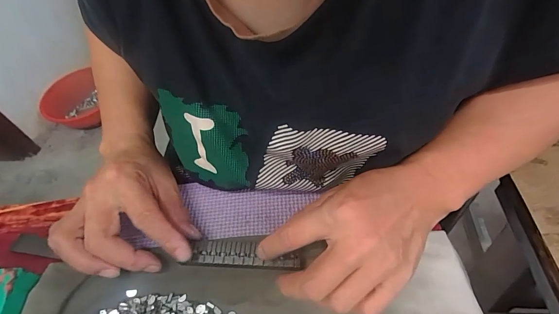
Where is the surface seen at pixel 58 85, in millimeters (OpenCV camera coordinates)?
(-1046, -337, 1472)

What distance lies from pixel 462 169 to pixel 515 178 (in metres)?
0.047

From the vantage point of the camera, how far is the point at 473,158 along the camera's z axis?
23.0cm

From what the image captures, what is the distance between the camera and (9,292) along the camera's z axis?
20.9 cm

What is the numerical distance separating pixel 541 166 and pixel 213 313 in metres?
0.275

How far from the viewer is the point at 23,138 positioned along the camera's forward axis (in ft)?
4.544

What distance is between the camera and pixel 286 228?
0.675ft

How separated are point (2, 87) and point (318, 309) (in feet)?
5.240

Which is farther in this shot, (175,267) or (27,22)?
(27,22)

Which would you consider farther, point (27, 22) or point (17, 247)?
point (27, 22)

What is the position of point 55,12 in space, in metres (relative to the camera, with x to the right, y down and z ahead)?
(-1.032, -0.665, 1.433)

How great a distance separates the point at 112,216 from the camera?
231 millimetres

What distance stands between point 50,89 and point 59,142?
249 millimetres

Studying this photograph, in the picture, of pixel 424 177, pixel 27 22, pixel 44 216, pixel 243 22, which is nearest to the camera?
pixel 243 22

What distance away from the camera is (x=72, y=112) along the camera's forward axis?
5.037 feet

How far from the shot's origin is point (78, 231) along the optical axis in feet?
0.734

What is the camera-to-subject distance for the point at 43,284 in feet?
0.753

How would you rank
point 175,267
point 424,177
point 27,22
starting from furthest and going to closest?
point 27,22
point 175,267
point 424,177

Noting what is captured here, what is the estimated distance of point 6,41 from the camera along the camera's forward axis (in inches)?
49.41

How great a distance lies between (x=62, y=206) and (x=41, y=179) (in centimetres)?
127.2

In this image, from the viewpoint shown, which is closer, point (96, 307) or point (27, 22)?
point (96, 307)

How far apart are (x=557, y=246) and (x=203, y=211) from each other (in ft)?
0.877

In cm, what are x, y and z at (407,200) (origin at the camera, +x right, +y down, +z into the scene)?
(8.8, 3.0, 21.4)
